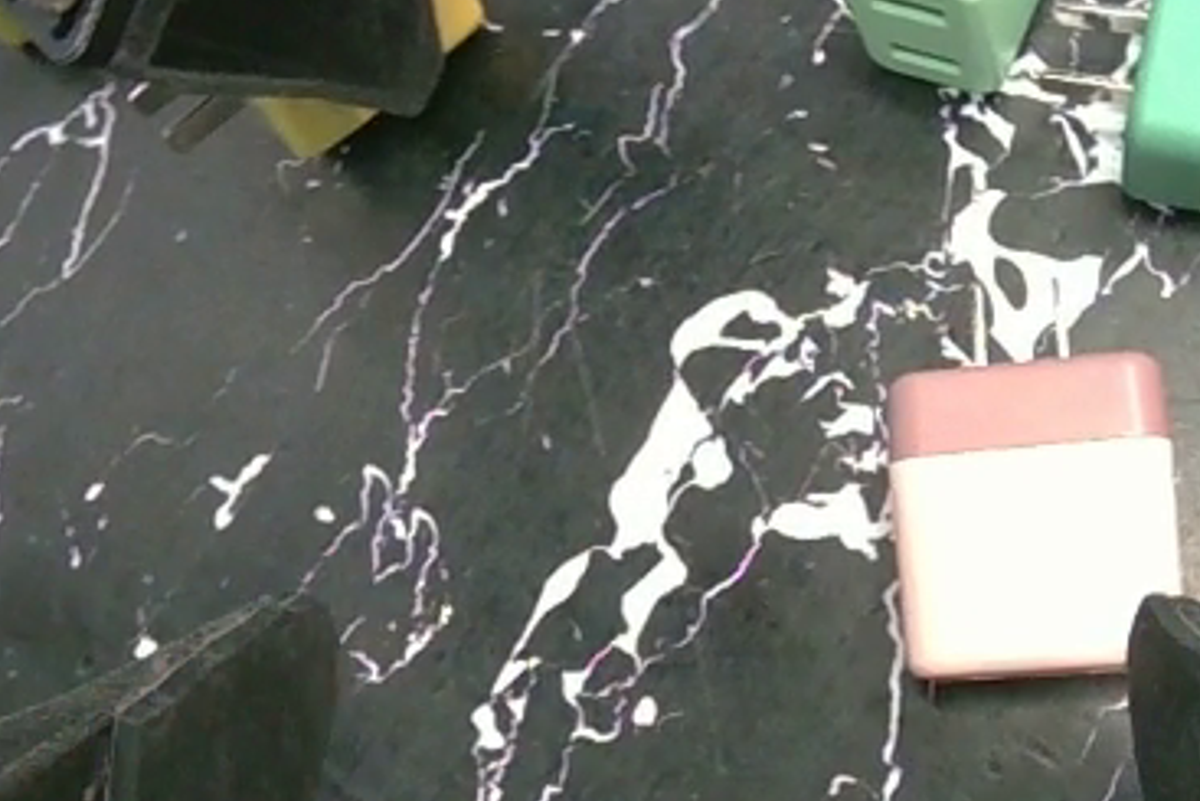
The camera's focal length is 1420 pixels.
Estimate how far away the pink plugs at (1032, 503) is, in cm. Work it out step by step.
Real size ≈ 4.5 cm
Endpoints: (1019, 365), (1049, 674)
Size in pixels = √((1049 - 1019)² + (674 - 365)²) = 310 px
Depth = focal length · real size / size in pixels = 1420 · 4.5 / 310 = 20.6 cm
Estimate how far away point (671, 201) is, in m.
0.26
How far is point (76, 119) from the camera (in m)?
0.29
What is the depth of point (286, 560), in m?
0.26
